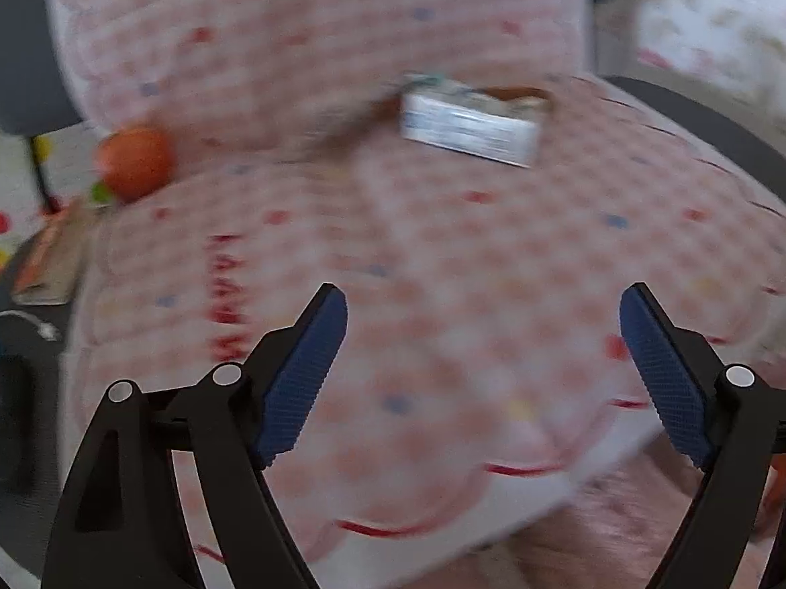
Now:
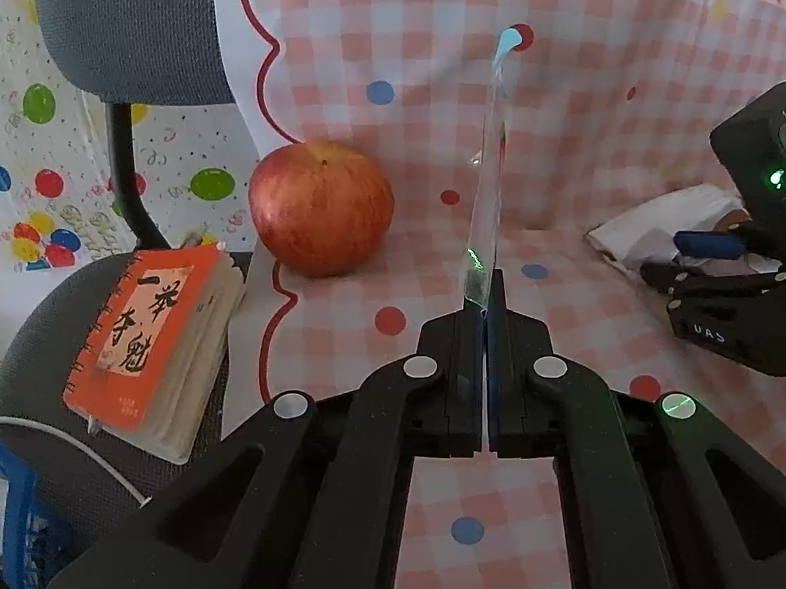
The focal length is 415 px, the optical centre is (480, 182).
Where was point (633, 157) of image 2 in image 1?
[329, 82]
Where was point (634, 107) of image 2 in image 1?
[307, 48]
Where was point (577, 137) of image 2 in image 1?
[265, 79]
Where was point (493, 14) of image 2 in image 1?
[185, 27]
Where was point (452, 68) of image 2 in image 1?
[176, 63]
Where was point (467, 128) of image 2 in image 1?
[198, 95]
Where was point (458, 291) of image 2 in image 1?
[200, 188]
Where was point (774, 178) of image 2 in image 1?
moved
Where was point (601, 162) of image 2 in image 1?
[298, 91]
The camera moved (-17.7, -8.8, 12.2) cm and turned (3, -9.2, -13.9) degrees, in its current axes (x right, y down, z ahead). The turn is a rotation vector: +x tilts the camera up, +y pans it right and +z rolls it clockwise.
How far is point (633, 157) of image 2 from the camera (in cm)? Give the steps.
In image 1: (329, 82)
Lens distortion: too large to triangulate
Depth by eye ≈ 28.9 cm
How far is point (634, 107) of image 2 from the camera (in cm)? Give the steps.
In image 1: (307, 48)
Lens distortion: too large to triangulate
Depth by eye ≈ 25.9 cm
